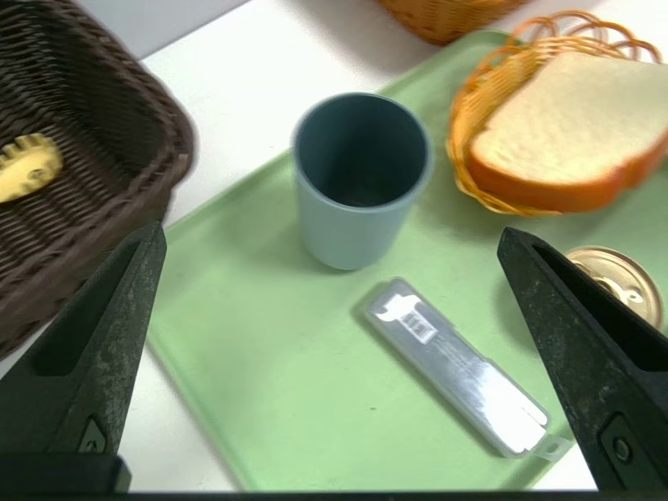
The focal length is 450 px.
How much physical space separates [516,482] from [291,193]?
0.780ft

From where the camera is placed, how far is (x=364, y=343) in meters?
0.298

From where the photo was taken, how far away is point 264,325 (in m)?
0.300

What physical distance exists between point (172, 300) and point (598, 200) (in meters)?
0.273

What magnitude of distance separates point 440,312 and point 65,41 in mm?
302

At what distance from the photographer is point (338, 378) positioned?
28.9 centimetres

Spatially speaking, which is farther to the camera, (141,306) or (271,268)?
(271,268)

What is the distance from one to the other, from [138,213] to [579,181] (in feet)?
0.804

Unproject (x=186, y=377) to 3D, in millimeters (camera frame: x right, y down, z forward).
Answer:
(-96, 83, 284)

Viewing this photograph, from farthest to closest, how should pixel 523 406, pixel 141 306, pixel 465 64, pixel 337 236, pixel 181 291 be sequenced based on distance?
pixel 465 64, pixel 181 291, pixel 523 406, pixel 337 236, pixel 141 306

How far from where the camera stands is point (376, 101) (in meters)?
0.244

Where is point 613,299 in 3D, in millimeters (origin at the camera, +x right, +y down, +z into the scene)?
(56, 10, 94)

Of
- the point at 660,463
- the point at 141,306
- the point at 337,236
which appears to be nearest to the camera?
the point at 660,463

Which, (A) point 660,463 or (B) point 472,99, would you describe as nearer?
(A) point 660,463

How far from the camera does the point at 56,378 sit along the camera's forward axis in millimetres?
69

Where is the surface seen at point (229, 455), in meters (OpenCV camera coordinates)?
(-0.063, 0.123, 0.263)

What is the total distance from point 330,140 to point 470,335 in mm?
157

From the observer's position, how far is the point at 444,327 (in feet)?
0.954

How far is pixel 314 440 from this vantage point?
0.274m

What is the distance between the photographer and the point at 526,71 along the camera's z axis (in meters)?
0.351

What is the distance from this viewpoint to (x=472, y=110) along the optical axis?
0.327m

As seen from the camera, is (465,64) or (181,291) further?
(465,64)

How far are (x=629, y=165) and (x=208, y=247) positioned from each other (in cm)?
26.6
